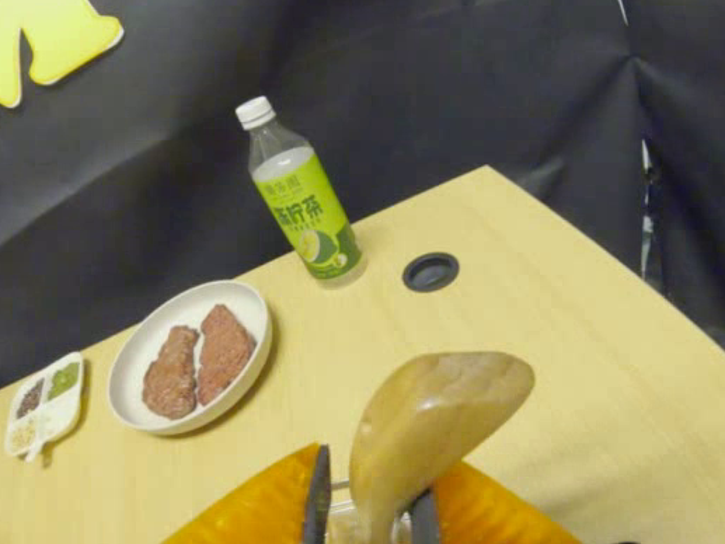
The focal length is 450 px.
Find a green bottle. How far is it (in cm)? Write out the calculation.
Position in the image: (300, 201)
Edges: (267, 204), (326, 171)
Size in pixels = √((326 − 267)² + (204 − 171)²) = 68 px
Physical size ≈ 6.1 cm
Depth = focal length × physical size / size in pixels = 450 × 6.1 / 68 = 40.4 cm
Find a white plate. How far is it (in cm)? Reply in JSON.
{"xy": [126, 376], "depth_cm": 43.3}
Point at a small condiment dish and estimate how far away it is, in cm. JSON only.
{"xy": [42, 400], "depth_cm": 46.2}
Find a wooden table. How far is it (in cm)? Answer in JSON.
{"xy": [644, 432], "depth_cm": 21.3}
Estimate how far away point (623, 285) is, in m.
0.305
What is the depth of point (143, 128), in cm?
52.8
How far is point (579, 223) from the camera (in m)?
0.774
